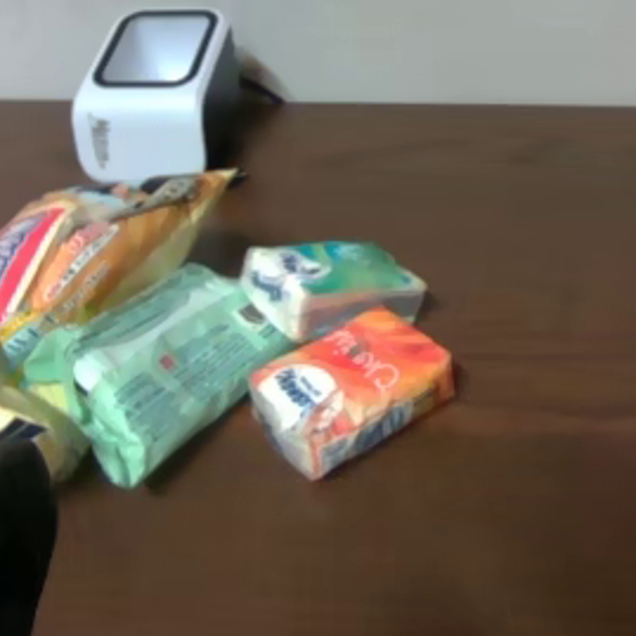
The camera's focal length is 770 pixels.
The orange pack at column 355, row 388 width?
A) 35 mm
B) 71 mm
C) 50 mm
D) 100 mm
C) 50 mm

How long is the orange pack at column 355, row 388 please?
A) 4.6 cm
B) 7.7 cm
B) 7.7 cm

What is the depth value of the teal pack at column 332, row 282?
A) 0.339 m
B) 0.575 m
A) 0.339 m

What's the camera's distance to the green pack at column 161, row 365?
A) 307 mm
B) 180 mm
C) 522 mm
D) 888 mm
A) 307 mm

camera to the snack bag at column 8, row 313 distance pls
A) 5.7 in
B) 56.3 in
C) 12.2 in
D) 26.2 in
C) 12.2 in

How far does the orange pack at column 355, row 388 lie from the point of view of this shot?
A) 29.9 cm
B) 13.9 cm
A) 29.9 cm

